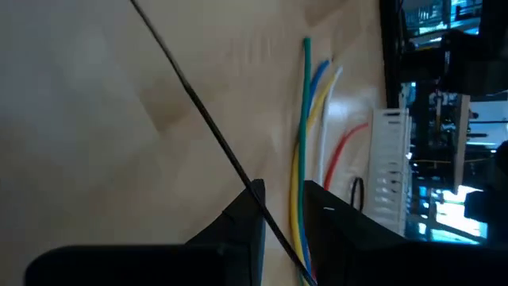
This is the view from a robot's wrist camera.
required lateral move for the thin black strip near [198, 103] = Left.
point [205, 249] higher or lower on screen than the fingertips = Lower.
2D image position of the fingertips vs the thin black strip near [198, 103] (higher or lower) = Lower.
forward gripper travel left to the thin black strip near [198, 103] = 1 in.
